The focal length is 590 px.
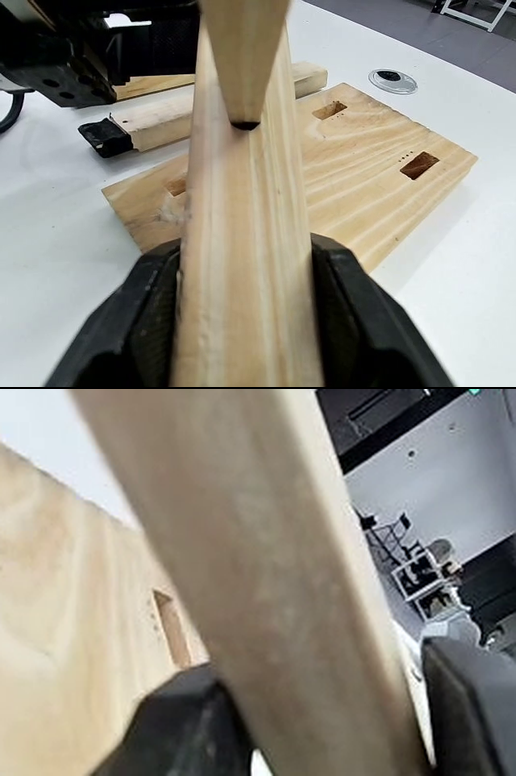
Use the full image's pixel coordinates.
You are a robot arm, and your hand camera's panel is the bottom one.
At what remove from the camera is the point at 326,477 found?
0.240 ft

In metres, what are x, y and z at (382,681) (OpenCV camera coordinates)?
(0.016, 0.013, 0.073)

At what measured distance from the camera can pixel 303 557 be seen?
71 millimetres

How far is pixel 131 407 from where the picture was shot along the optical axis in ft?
0.23

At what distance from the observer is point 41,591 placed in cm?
18.5

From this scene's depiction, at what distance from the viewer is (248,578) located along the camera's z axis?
0.239ft

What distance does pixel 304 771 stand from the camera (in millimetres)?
79

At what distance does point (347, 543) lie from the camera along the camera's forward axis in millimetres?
72

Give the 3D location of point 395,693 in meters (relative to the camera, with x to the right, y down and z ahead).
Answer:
(0.018, 0.014, 0.075)

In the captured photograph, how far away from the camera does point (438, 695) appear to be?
0.254 feet

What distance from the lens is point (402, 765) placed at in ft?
0.25

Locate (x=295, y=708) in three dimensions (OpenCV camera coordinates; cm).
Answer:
(0.5, 1.7, 7.6)
